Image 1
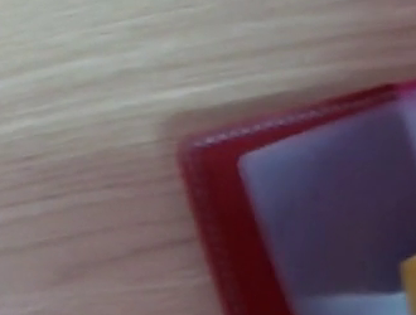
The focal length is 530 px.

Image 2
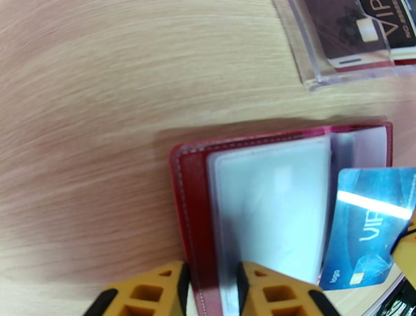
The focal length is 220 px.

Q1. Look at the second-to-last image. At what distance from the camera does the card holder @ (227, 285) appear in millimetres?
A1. I'd say 135 mm.

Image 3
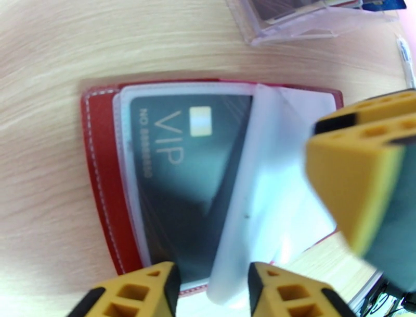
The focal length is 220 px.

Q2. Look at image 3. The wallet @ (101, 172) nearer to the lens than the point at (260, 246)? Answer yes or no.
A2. Yes

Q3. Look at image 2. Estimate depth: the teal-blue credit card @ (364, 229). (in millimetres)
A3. Its depth is about 90 mm.

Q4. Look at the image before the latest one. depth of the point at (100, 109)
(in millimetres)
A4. About 73 mm.

